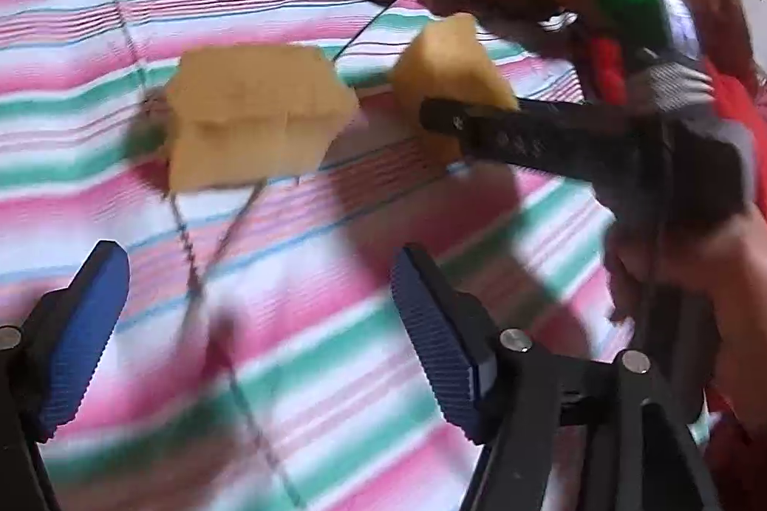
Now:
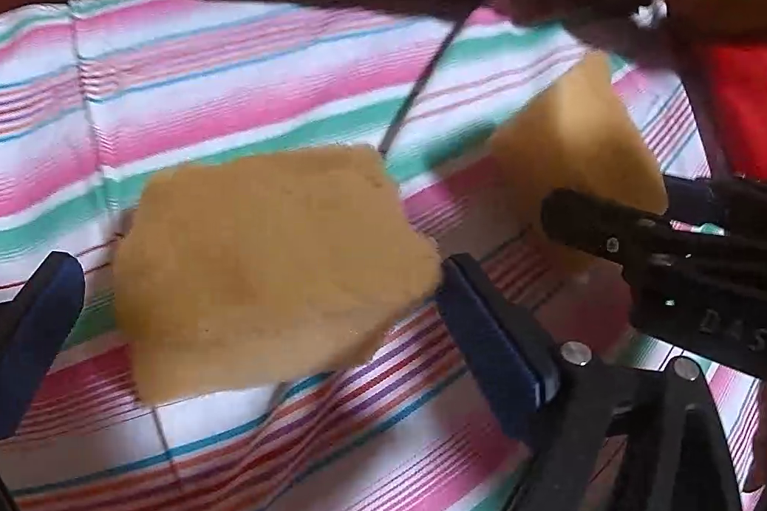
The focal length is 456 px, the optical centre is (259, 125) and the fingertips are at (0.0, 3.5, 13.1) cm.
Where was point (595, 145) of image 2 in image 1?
[458, 72]
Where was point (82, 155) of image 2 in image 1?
[122, 54]
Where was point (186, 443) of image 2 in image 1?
[194, 220]
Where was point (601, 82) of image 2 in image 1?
[474, 34]
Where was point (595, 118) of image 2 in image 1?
[459, 55]
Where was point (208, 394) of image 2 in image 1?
[210, 188]
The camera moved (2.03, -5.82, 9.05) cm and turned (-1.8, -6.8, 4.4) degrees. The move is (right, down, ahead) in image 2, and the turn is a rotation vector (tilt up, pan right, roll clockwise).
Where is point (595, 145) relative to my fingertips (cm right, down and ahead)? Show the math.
Match in image 1: (458, 72)
Lens distortion: too large to triangulate
Estimated depth ≈ 13.3 cm
Right of the camera ≈ 12.3 cm
Down from the camera ≈ 0.7 cm
From the fingertips = (right, down, depth) − fingertips = (12.3, 0.7, 13.3) − (0.0, 3.5, 13.1) = (12.3, -2.8, 0.2) cm
Between the fingers? no
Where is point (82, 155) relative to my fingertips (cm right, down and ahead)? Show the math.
Match in image 1: (122, 54)
Lens distortion: small
Without the rotation = (122, 54) rotated by (1.8, 6.8, -4.4) degrees = (173, 50)
Disparity in y = 50 − 155 = -105 px
Pixels from centre = 50 − 125 = -75 px
Depth = (focal length × move down − pixels from centre × move ahead) ÷ disparity = (456 × (-5.82) − (-75) × 9.05) ÷ (-105) = (-2653.92 − (-678.75)) ÷ (-105) = -1975.17 ÷ (-105) = 18.8 cm
Right of the camera ≈ -7.7 cm
Down from the camera ≈ 1.3 cm
From the fingertips = (right, down, depth) − fingertips = (-7.7, 1.3, 18.8) − (0.0, 3.5, 13.1) = (-7.7, -2.2, 5.7) cm
Between the fingers? no
